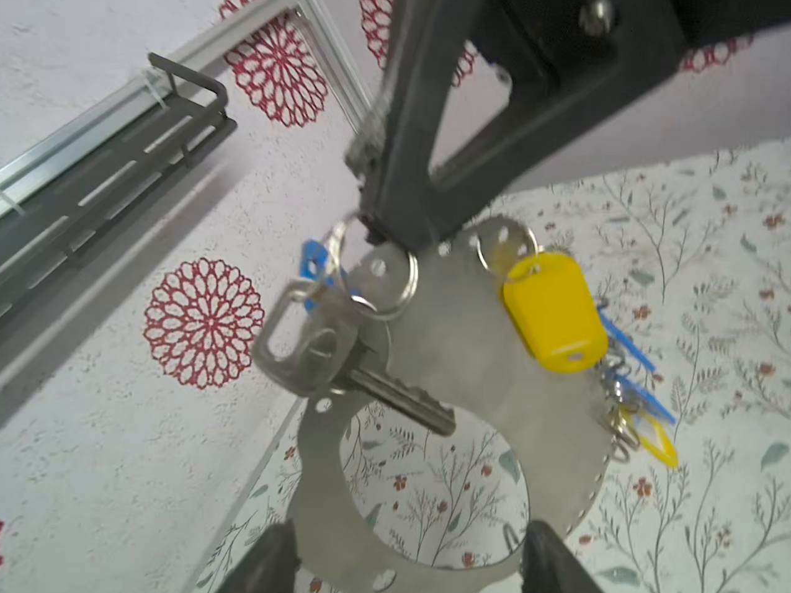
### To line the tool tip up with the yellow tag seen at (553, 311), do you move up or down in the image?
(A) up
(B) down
A

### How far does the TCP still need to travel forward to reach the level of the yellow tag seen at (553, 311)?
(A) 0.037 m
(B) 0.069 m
A

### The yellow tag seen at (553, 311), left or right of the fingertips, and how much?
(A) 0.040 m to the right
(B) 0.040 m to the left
A

